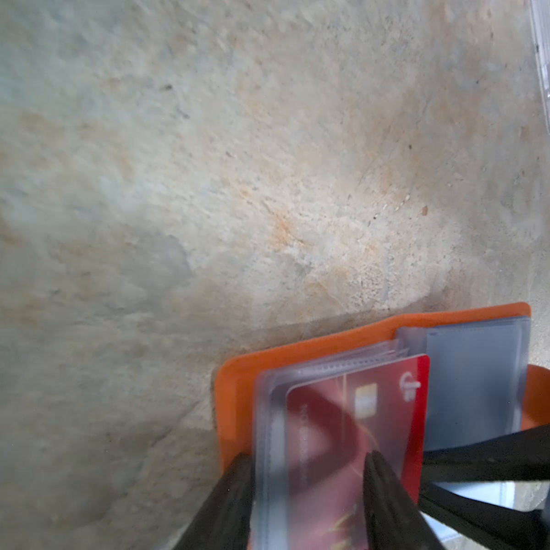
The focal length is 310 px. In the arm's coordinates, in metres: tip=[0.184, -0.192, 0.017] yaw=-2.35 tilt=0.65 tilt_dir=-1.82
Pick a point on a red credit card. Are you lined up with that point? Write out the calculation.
Red credit card: at (360, 411)
Going straight down, the gripper lands at: (303, 470)
Gap right in the picture ≈ 0.018 m
Gap up in the picture ≈ 0.014 m
Picture right, in the arm's axes = (cos(yaw), sin(yaw)) = (cos(-2.35), sin(-2.35)) = (-0.703, -0.711)
Picture up, in the arm's axes = (-sin(yaw), cos(yaw)) = (0.711, -0.703)
Move = gap right * picture right + gap up * picture up = 0.018 * (-0.703, -0.711) + 0.014 * (0.711, -0.703) = (-0.003, -0.023) m
Goal = tip + move = (0.184, -0.192) + (-0.003, -0.023) = (0.181, -0.215) m
Distance to move = sqrt((-0.003)^2 + (-0.023)^2) = 0.023 m
Lined up (within 0.02 m)? 0.023 >= 0.02, so no
